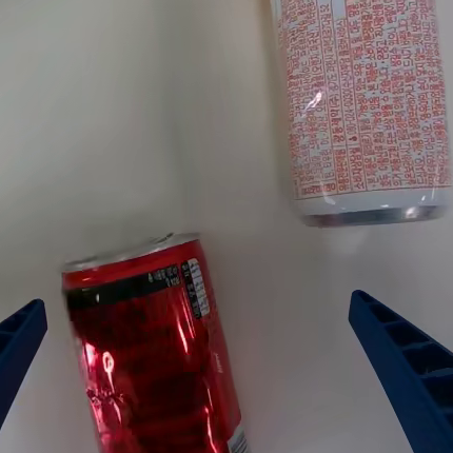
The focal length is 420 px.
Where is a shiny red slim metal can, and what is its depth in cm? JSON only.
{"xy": [163, 387], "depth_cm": 12.4}
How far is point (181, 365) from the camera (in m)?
0.125
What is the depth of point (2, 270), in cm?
17.8
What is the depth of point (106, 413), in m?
0.126
